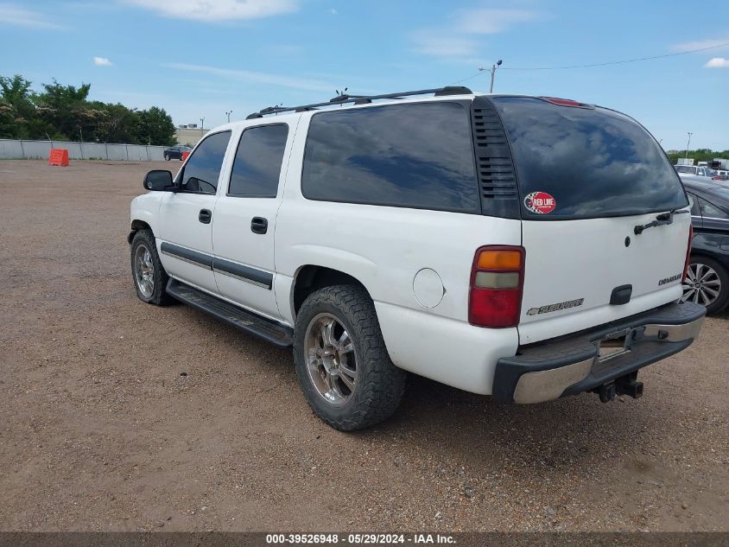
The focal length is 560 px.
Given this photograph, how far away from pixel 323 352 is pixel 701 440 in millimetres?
2378

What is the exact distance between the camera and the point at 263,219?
150 inches

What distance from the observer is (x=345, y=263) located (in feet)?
10.4

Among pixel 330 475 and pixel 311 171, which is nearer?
pixel 330 475

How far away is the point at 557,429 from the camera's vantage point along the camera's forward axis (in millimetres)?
3544

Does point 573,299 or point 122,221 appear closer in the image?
point 573,299

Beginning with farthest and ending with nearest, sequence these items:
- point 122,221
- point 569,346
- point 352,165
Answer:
1. point 122,221
2. point 352,165
3. point 569,346

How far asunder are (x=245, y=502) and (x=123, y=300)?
4014mm

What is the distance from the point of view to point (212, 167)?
4.65 metres

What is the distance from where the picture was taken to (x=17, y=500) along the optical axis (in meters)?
2.72

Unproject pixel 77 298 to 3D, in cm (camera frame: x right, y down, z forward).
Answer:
(-313, 27, 614)

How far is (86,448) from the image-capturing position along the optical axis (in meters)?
3.20

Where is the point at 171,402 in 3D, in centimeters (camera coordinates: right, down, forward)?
(-130, 87, 380)

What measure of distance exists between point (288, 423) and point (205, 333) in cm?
193

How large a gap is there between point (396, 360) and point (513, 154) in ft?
3.92

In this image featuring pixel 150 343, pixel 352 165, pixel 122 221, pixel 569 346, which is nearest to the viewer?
pixel 569 346

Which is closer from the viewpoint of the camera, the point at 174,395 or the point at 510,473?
the point at 510,473

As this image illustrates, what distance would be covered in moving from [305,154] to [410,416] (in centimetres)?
184

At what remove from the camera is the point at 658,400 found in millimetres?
3998

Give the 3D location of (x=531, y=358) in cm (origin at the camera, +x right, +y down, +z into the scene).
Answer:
(77, 39, 260)

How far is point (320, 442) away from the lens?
10.9 ft

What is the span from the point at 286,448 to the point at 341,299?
92 cm

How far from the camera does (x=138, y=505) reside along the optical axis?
8.92 feet
